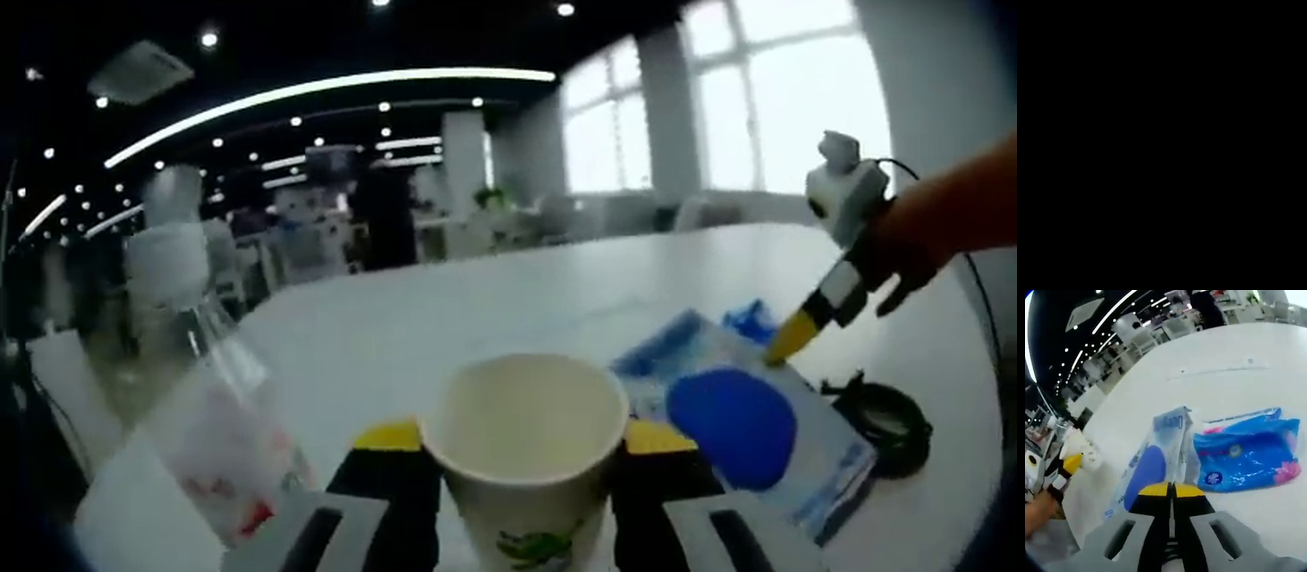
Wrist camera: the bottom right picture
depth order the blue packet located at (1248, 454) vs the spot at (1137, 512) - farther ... The blue packet located at (1248, 454).
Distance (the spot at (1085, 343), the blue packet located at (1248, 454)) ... 6.21 m.
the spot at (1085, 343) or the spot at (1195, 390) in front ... The spot at (1195, 390).
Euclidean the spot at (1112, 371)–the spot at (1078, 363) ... 1.72 m.
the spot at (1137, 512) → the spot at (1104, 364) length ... 5.80 m.
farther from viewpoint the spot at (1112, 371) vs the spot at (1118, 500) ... The spot at (1112, 371).
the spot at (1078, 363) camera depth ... 3.76 m.
